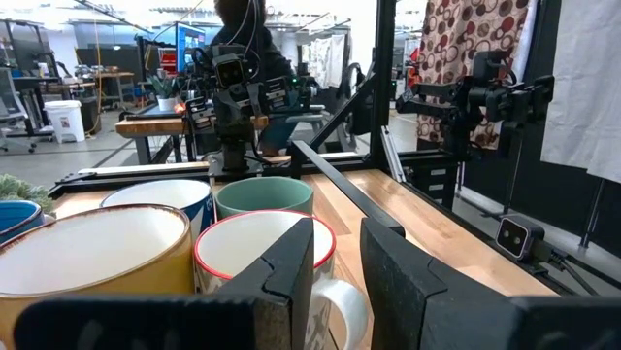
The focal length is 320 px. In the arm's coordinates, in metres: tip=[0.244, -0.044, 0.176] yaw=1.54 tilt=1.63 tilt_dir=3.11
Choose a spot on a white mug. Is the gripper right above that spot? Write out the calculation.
White mug: pixel (234, 242)
Where the gripper would land: below the image
Error right in the image: about -0.060 m
Error up in the image: about 0.078 m
Image right, in the arm's axes = (cos(yaw), sin(yaw)) = (cos(1.54), sin(1.54)) = (0.031, 1.000)
Image up, in the arm's axes = (-sin(yaw), cos(yaw)) = (-1.000, 0.031)
Move = error right * image right + error up * image up = -0.060 * (0.031, 1.000) + 0.078 * (-1.000, 0.031) = (-0.080, -0.058) m
Target = tip + move = (0.244, -0.044) + (-0.080, -0.058) = (0.164, -0.102) m
Length of the move = sqrt((-0.080)^2 + (-0.058)^2) = 0.099 m
Lined up (within 0.02 m)? 0.099 >= 0.02, so no
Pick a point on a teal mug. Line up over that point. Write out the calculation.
Teal mug: pixel (257, 193)
Where the gripper would land: below the image
Error right in the image: about -0.068 m
Error up in the image: about 0.203 m
Image right, in the arm's axes = (cos(yaw), sin(yaw)) = (cos(1.54), sin(1.54)) = (0.031, 1.000)
Image up, in the arm's axes = (-sin(yaw), cos(yaw)) = (-1.000, 0.031)
Move = error right * image right + error up * image up = -0.068 * (0.031, 1.000) + 0.203 * (-1.000, 0.031) = (-0.205, -0.062) m
Target = tip + move = (0.244, -0.044) + (-0.205, -0.062) = (0.039, -0.106) m
Length of the move = sqrt((-0.205)^2 + (-0.062)^2) = 0.214 m
Lined up to begin with (within 0.02 m)? 0.214 >= 0.02, so no
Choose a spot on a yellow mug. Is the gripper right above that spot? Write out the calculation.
Yellow mug: pixel (114, 249)
Where the gripper would land: below the image
Error right in the image: about -0.140 m
Error up in the image: about 0.080 m
Image right, in the arm's axes = (cos(yaw), sin(yaw)) = (cos(1.54), sin(1.54)) = (0.031, 1.000)
Image up, in the arm's axes = (-sin(yaw), cos(yaw)) = (-1.000, 0.031)
Move = error right * image right + error up * image up = -0.140 * (0.031, 1.000) + 0.080 * (-1.000, 0.031) = (-0.084, -0.138) m
Target = tip + move = (0.244, -0.044) + (-0.084, -0.138) = (0.160, -0.182) m
Length of the move = sqrt((-0.084)^2 + (-0.138)^2) = 0.162 m
Lined up (within 0.02 m)? 0.162 >= 0.02, so no
